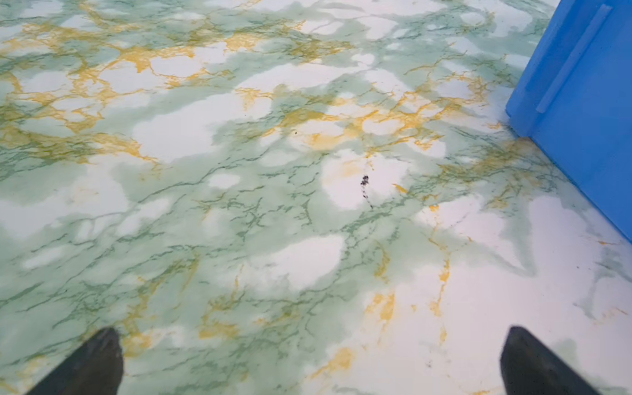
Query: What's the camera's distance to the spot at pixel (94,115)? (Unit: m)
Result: around 0.243 m
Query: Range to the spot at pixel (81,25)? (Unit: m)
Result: around 0.292 m
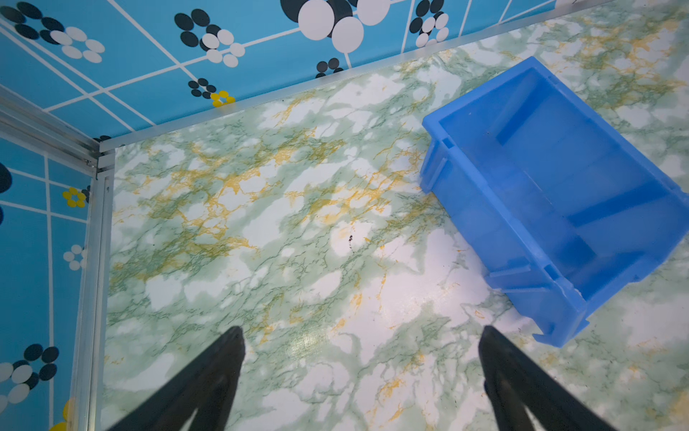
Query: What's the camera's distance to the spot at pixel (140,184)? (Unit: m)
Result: around 0.359 m
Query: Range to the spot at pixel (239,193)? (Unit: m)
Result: around 0.349 m
